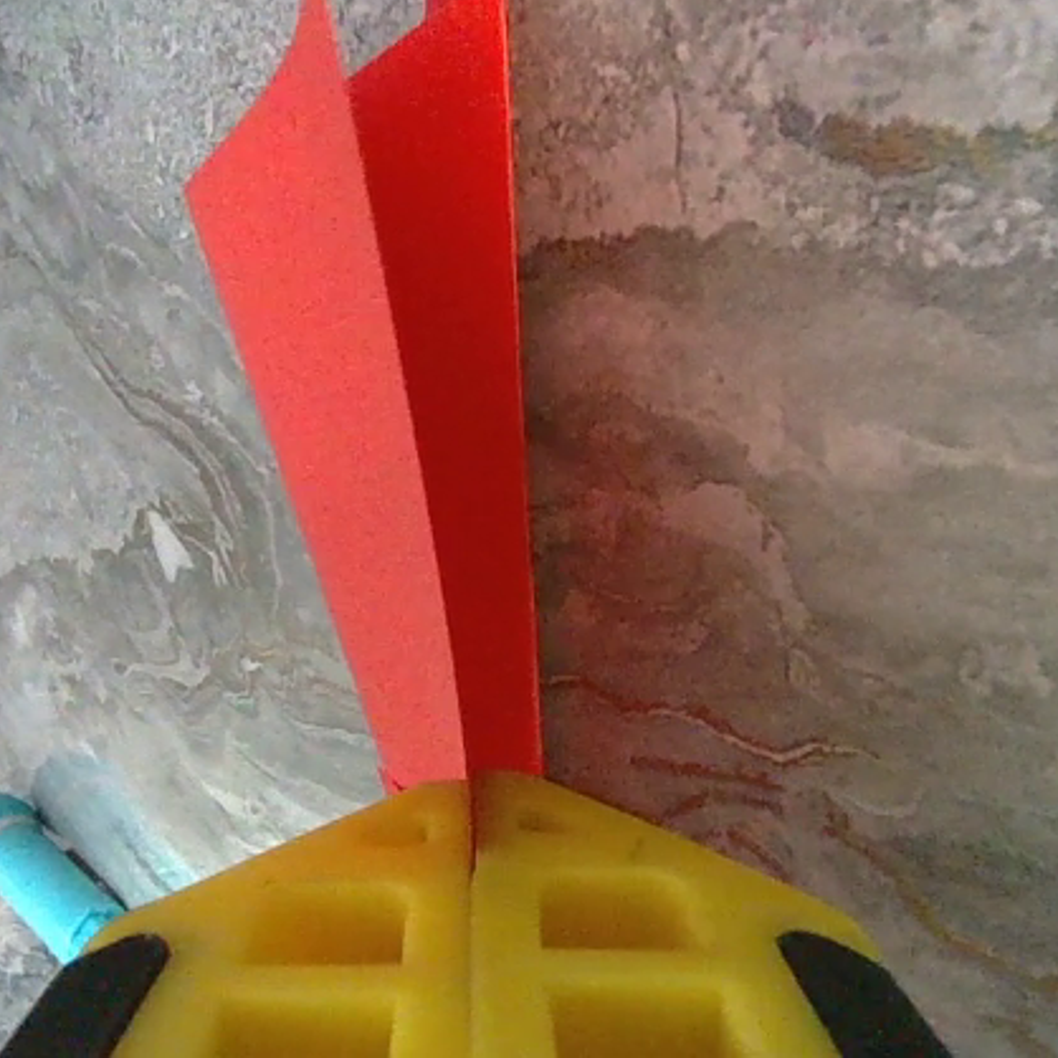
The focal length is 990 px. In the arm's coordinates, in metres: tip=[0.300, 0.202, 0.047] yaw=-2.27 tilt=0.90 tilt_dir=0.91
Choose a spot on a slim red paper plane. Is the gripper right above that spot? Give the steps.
Slim red paper plane: at (353, 208)
Going straight down, the gripper lands at: (694, 683)
Error right in the image ≈ -0.039 m
Error up in the image ≈ 0.050 m
Image right, in the arm's axes = (cos(yaw), sin(yaw)) = (cos(-2.27), sin(-2.27)) = (-0.644, -0.765)
Image up, in the arm's axes = (-sin(yaw), cos(yaw)) = (0.765, -0.644)
Move = error right * image right + error up * image up = -0.039 * (-0.644, -0.765) + 0.050 * (0.765, -0.644) = (0.063, -0.002) m
Target = tip + move = (0.300, 0.202) + (0.063, -0.002) = (0.363, 0.200) m
Distance to move = sqrt(0.063^2 + (-0.002)^2) = 0.063 m
Lined up (within 0.02 m)? 0.063 >= 0.02, so no
